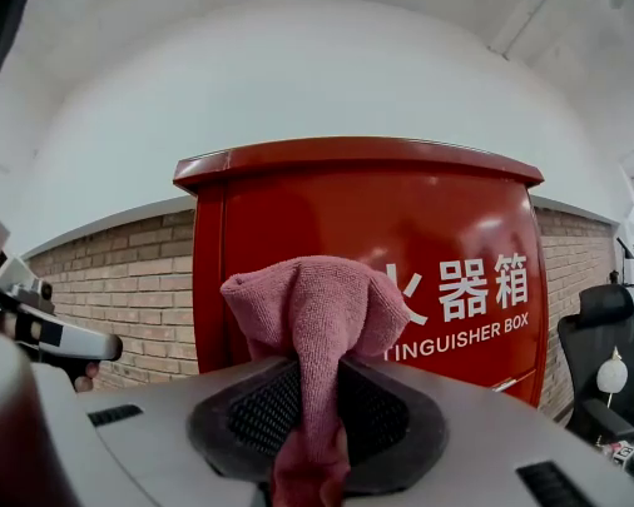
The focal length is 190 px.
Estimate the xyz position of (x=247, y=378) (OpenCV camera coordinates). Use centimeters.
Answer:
(-3.0, 5.4, 7.1)

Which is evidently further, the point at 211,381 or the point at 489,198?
the point at 489,198

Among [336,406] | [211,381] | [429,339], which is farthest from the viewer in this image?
[429,339]

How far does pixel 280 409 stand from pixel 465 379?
0.141 meters

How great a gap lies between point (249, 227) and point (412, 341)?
138mm

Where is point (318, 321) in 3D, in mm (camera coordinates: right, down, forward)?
(1, 35, 94)

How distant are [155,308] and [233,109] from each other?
0.716m

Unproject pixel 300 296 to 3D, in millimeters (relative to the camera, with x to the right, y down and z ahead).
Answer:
(-9, 23, 99)

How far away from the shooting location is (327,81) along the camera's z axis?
0.522 metres

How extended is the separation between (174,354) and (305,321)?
0.726 metres

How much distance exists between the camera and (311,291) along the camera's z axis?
0.322ft

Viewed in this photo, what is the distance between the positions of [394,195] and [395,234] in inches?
1.15

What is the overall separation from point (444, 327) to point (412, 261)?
5.4 centimetres

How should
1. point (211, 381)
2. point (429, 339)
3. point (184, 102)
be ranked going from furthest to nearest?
1. point (184, 102)
2. point (429, 339)
3. point (211, 381)

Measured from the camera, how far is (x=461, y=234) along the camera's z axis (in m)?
0.124

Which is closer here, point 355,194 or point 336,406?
point 336,406

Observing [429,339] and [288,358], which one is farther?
[429,339]

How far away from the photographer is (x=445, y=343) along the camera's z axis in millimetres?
114

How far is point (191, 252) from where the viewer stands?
577mm

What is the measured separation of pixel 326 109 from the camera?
1.644ft

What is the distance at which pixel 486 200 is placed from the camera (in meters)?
0.127

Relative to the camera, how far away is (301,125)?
1.604 ft

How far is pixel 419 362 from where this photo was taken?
11.2cm
